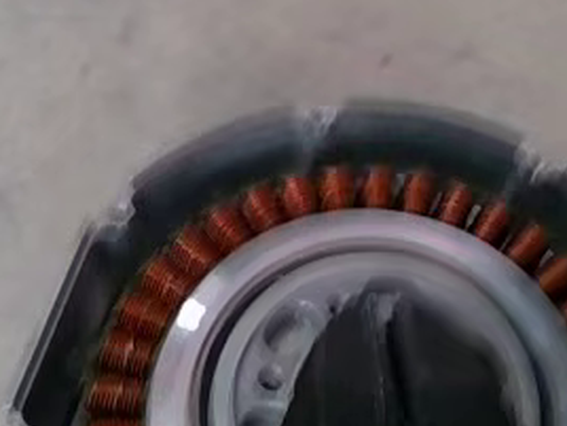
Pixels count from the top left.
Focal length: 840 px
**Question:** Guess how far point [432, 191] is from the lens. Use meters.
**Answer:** 0.110 m

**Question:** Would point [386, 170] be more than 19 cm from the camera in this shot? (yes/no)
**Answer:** no

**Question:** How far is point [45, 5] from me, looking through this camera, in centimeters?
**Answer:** 16.9 cm

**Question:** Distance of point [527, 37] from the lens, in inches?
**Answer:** 6.7 in

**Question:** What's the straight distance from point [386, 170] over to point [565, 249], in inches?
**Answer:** 1.0 in

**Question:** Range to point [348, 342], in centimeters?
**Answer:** 8.6 cm

